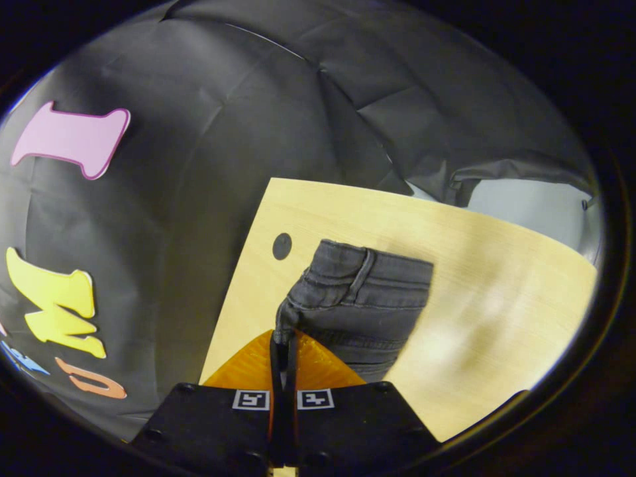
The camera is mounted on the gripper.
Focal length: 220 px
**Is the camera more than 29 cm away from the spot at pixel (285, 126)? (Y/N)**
Y

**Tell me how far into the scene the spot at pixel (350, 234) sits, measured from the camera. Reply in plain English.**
The spot at pixel (350, 234) sits about 31.4 cm away.

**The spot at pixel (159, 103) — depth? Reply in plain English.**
Approximately 25.4 cm.

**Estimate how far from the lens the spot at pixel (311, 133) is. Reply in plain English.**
Roughly 51.0 cm from the viewpoint.

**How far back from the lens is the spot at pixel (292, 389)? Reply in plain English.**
About 6.8 cm.

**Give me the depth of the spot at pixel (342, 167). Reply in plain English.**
Depth: 62.8 cm.

